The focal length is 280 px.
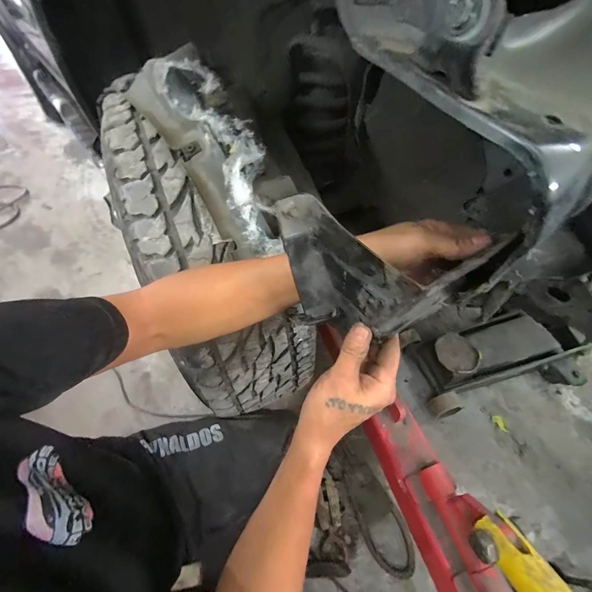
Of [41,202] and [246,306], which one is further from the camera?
[41,202]

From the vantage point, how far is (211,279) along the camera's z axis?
313mm

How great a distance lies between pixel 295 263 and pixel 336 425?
0.509 ft

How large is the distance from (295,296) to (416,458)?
492mm

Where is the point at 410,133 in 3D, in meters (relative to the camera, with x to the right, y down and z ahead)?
(0.222, -0.316, 0.545)

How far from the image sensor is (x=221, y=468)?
53.0 cm

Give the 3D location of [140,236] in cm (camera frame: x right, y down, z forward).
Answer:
(-20.5, -7.8, 37.0)

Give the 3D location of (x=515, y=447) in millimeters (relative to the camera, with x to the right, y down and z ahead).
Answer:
(631, 435, 806)

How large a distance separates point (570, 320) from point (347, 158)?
52.3cm

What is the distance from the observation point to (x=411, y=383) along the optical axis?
35.08 inches

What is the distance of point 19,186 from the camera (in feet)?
5.076

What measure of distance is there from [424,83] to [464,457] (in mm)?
929

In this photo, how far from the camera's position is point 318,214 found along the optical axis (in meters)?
0.218

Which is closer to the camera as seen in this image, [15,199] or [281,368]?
[281,368]

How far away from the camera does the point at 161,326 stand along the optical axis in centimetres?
31.4

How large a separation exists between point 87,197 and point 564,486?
223.1 cm

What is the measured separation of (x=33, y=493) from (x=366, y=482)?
72.2 centimetres

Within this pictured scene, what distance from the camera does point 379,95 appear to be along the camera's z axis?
0.507m

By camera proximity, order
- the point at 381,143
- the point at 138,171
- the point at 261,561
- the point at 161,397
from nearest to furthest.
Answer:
the point at 261,561 < the point at 138,171 < the point at 381,143 < the point at 161,397

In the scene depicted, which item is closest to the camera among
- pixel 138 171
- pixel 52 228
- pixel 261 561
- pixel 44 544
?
pixel 44 544

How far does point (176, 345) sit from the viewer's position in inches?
13.18

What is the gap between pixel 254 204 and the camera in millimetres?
371

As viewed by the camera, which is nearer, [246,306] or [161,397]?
[246,306]
